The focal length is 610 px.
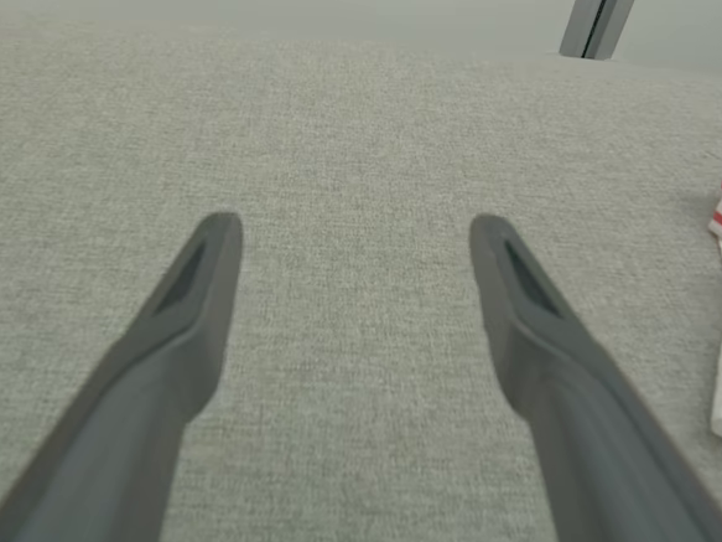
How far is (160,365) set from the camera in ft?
0.25

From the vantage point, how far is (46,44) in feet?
1.04

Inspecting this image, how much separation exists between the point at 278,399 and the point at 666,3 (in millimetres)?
677

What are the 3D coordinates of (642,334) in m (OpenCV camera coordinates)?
(0.091, 0.020, 0.197)

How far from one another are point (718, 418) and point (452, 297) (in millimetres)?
82

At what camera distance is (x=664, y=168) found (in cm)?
26.9

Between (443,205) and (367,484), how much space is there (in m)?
0.11

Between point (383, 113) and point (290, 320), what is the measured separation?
0.14 meters

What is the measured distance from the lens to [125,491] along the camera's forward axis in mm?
67

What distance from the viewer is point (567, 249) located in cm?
22.2

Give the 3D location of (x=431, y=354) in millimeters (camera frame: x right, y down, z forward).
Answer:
(21, 24, 184)

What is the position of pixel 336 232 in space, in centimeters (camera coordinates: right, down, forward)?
(-0.8, -1.4, 21.8)

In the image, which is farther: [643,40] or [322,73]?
[643,40]

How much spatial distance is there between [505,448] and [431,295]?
0.05 metres

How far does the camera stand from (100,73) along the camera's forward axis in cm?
29.3

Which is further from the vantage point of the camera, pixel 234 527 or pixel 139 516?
pixel 234 527

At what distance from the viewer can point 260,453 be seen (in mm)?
161

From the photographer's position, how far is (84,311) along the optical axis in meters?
0.18

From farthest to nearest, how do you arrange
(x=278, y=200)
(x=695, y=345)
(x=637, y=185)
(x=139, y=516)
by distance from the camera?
(x=637, y=185) > (x=278, y=200) > (x=695, y=345) > (x=139, y=516)

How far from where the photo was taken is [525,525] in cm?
15.4

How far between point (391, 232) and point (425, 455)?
0.08m

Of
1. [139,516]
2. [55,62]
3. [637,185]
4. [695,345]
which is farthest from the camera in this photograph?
[55,62]

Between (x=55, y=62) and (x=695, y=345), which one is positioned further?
(x=55, y=62)
